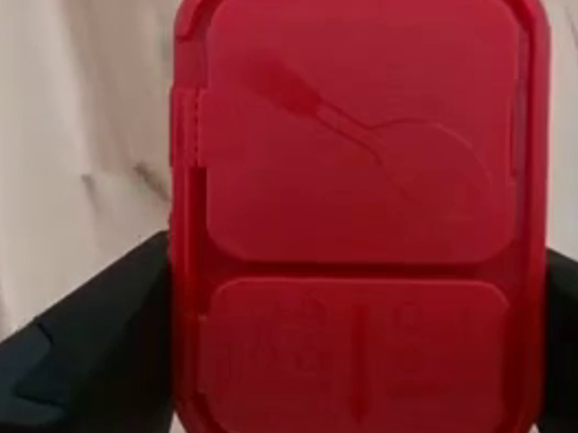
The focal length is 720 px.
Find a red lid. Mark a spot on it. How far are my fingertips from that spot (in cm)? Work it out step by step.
Where the fingertips would meet: pixel (353, 268), depth ≈ 10.9 cm
Red lid: pixel (361, 97), depth ≈ 8.6 cm
Ahead = object depth − fingertip depth = 8.6 − 10.9 = -2.3 cm
Right of the fingertips ≈ -0.1 cm
Down from the fingertips ≈ -2.4 cm
Straight-line distance = √(ahead² + right² + down²) = √((-2.3)² + (-0.1)² + (-2.4)²) = 3.3 cm
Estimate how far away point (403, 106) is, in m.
0.086
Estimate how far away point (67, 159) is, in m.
0.299
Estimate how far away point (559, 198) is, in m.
0.287
